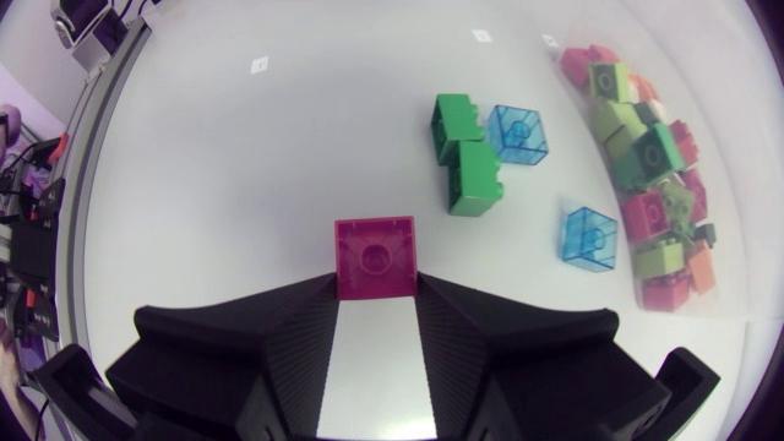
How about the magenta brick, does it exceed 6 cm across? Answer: no
